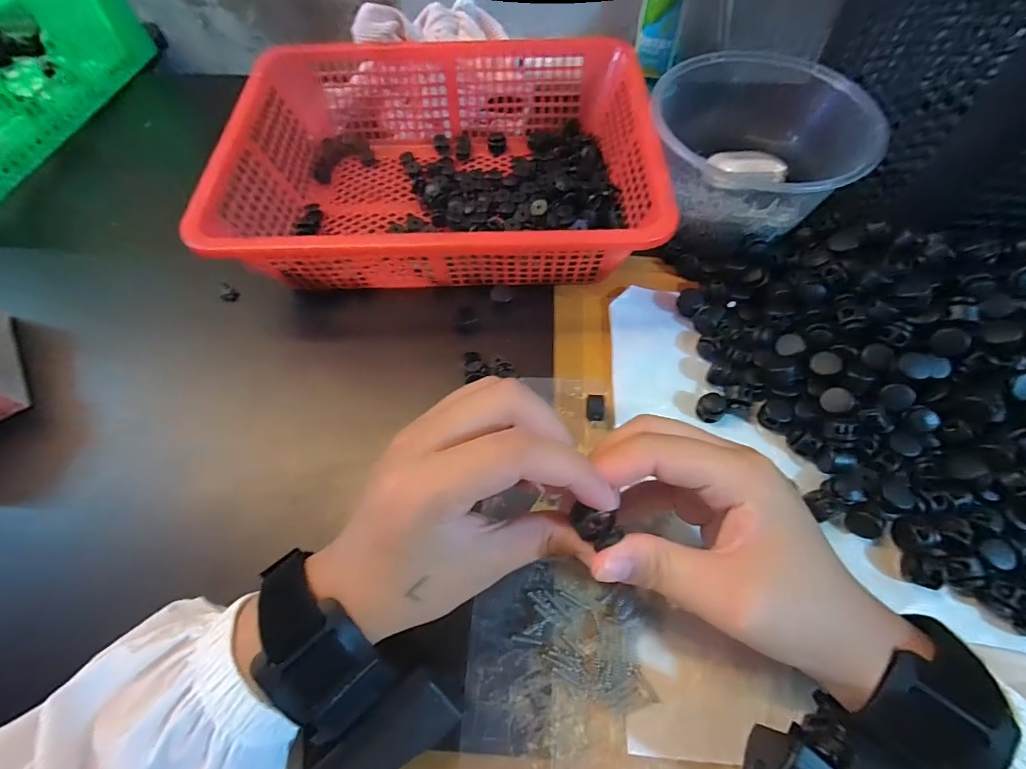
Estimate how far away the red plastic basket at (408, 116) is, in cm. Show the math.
Opposite edges: (179, 222), (677, 209)
Actual size ≈ 38.1 cm
Size in pixels = √((677 − 179)² + (222 − 209)²) = 498 px
Focal length ≈ 450 px
Depth = focal length × actual size / size in pixels = 450 × 38.1 / 498 = 34.4 cm
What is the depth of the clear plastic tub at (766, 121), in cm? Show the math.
Opposite edges: (658, 133), (889, 133)
Actual size ≈ 16.7 cm
Size in pixels = 889 − 658 = 231 px
Depth = focal length × actual size / size in pixels = 450 × 16.7 / 231 = 32.5 cm
